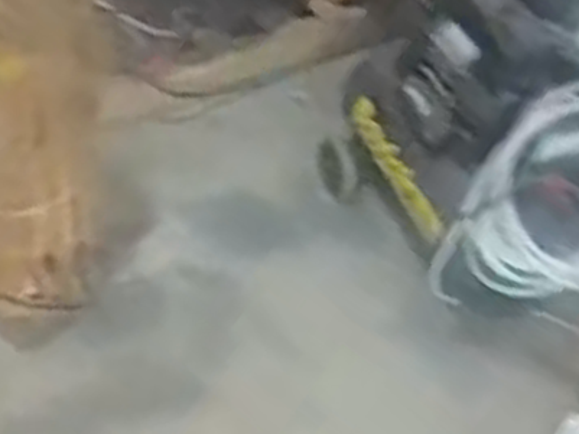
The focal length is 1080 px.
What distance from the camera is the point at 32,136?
1.369 m

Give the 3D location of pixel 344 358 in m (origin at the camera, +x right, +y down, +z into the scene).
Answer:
(0.080, 0.211, 1.649)

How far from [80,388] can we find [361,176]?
1.889ft

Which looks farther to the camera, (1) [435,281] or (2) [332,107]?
(2) [332,107]

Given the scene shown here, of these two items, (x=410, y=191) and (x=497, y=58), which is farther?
(x=410, y=191)

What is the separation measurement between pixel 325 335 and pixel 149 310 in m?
0.276

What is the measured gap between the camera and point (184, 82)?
1916 mm

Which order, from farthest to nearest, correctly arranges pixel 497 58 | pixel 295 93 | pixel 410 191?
pixel 295 93 → pixel 410 191 → pixel 497 58

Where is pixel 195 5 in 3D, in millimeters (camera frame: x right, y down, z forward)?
(-171, -390, 1959)

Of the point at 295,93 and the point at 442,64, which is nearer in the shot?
the point at 442,64

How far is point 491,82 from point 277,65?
1.614ft

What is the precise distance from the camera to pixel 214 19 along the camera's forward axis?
1981mm

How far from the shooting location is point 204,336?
166.4cm

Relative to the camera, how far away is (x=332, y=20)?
2.008 metres

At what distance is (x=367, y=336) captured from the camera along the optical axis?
5.399 feet

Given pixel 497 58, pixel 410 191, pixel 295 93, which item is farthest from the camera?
pixel 295 93

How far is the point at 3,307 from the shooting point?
5.099 feet

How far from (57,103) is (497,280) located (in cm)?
68.4

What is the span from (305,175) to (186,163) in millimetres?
205

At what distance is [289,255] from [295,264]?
0.022 m

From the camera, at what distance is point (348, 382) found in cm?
164.6

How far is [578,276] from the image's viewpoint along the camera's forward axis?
1606mm

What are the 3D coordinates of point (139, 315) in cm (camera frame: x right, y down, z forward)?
(-22.8, 15.0, 163.5)
